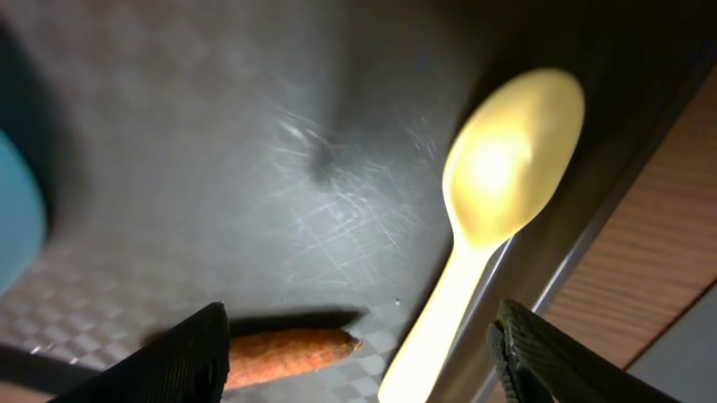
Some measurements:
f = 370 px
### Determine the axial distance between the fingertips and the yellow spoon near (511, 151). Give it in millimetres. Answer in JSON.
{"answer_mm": 30}

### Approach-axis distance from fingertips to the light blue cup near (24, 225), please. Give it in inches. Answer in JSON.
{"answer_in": 2}

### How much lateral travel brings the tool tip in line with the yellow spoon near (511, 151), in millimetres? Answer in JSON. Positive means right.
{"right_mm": 45}

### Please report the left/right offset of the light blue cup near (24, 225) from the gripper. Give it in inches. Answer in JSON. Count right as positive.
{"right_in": -5}

